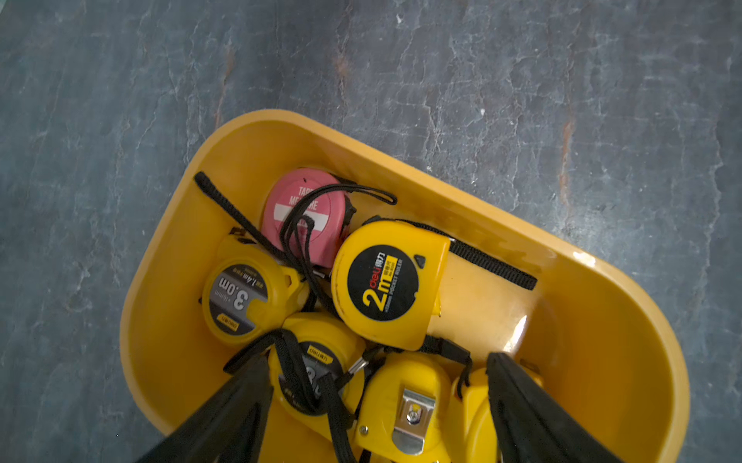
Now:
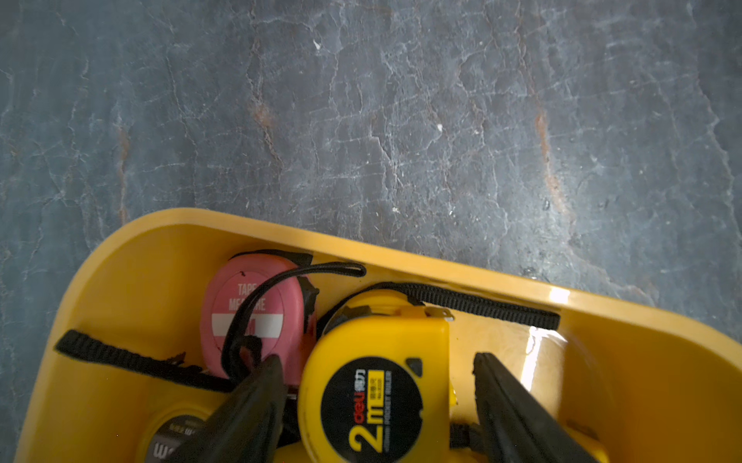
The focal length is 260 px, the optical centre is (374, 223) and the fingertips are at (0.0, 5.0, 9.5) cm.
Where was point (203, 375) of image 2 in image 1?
[266, 241]
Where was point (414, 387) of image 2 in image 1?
[415, 275]
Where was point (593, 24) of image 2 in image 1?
[638, 56]
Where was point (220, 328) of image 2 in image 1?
[280, 215]
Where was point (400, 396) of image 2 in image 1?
[404, 278]
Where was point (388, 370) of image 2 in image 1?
[401, 259]
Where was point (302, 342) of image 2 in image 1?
[337, 240]
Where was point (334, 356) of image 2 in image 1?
[366, 238]
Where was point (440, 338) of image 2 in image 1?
[442, 249]
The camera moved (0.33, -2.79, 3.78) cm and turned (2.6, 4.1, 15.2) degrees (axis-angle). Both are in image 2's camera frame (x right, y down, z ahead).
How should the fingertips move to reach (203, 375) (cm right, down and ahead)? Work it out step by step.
Match in image 1: (266, 241)
Lens distortion: small, but non-square pixels can throw off triangulation
Depth ~ 11.1 cm
Right of the camera ~ -7.4 cm
Down from the camera ~ 6.1 cm
Offset = (right, down, depth) - fingertips = (-7.4, 6.1, 11.1) - (0.0, 5.0, 9.5) = (-7.4, 1.1, 1.6) cm
Between the fingers? no
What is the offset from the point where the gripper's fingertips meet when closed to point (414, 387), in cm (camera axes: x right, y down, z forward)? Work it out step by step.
Match in image 1: (415, 275)
Lens distortion: small
With the camera's turn undone = (415, 275) rotated by (-2.6, -4.1, -15.2) degrees = (410, 276)
Disparity in y = 276 - 387 = -111 px
Pixels from centre = 276 - 223 = 53 px
Depth = (focal length * move down - pixels from centre * move ahead) / disparity = (260 * (-2.79) - 53 * 3.78) / (-111) = (-725.4 - 200.34) / (-111) = -925.74 / (-111) = 8.3 cm
Right of the camera ~ 1.3 cm
Down from the camera ~ 4.9 cm
Offset = (right, down, depth) - fingertips = (1.3, 4.9, 8.3) - (0.0, 5.0, 9.5) = (1.3, -0.1, -1.2) cm
Between the fingers? yes
